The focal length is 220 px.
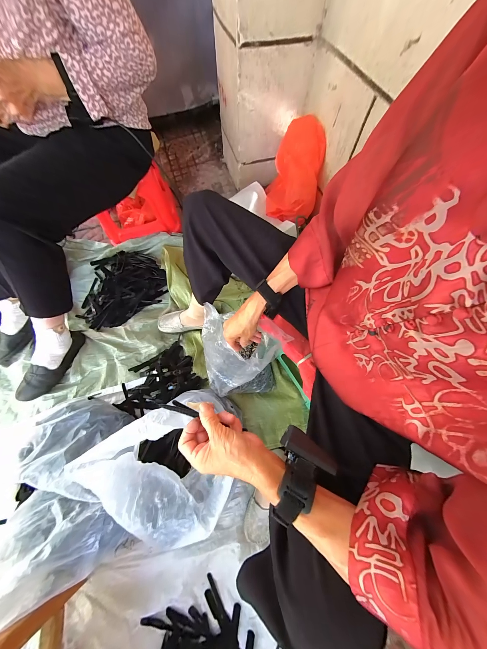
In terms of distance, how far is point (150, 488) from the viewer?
44.5 centimetres

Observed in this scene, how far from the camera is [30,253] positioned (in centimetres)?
51.6

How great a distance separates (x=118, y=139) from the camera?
54.7 cm

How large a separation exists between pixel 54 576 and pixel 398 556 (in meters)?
0.625

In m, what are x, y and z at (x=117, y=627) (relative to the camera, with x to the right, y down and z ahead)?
(-0.286, 0.688, 0.467)

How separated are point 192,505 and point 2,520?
18.81 inches

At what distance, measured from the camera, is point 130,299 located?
2.573 feet

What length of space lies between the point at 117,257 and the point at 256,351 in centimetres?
68.7

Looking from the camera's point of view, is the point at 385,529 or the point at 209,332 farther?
the point at 209,332

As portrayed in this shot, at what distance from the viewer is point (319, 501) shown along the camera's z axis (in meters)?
0.227

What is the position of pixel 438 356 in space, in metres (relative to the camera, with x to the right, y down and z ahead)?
(0.178, 0.030, 0.200)

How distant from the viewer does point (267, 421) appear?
24.55 inches

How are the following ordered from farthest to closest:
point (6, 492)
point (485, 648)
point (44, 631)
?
point (6, 492)
point (44, 631)
point (485, 648)

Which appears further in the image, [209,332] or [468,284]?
[209,332]

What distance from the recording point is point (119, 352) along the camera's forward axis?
706 millimetres

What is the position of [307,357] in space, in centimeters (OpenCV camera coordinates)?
(14.3, 7.8, 48.7)

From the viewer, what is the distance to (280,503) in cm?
22.6

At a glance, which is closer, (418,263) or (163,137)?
(418,263)

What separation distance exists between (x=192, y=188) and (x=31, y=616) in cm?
133.3

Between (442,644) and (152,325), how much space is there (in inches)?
31.06

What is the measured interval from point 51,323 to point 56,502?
0.446 metres

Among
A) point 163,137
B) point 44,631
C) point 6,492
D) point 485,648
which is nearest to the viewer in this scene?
point 485,648

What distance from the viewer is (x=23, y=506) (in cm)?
45.2
